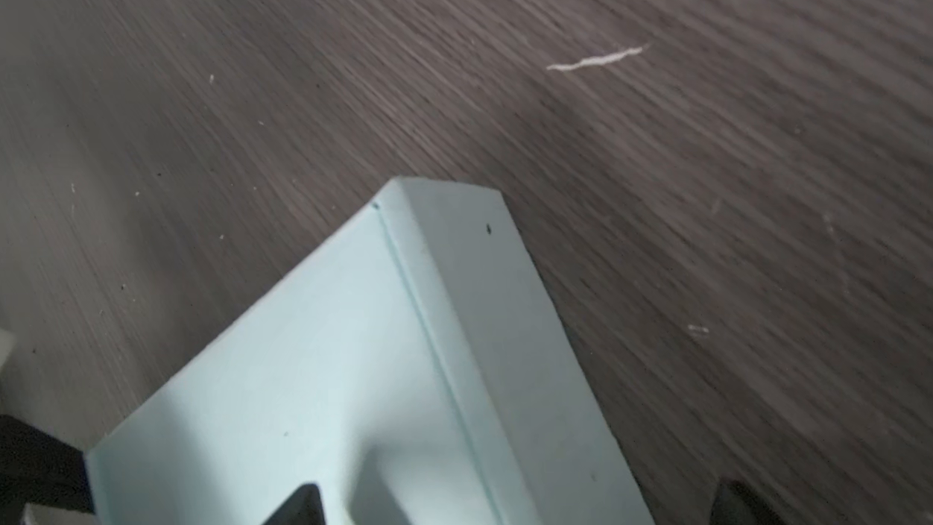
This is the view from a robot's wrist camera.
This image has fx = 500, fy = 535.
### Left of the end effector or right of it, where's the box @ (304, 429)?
left

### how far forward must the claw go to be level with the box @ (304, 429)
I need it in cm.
1.5 cm

